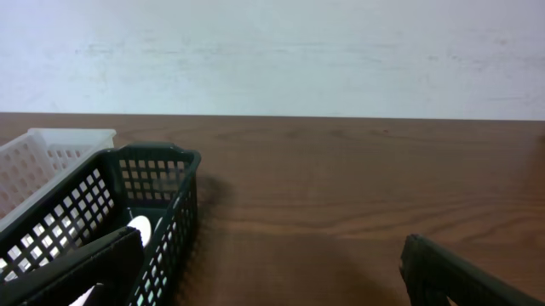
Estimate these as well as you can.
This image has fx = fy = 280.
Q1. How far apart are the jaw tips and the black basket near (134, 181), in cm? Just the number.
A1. 29

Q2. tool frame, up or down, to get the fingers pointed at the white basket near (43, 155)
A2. down

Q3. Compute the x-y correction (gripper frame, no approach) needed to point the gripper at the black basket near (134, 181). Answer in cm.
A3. left 17 / down 10

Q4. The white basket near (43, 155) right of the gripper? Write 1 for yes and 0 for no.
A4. 0

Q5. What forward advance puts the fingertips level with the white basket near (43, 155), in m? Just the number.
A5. 0.25

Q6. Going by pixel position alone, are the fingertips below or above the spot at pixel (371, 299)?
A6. above

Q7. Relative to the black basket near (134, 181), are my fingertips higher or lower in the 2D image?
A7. lower

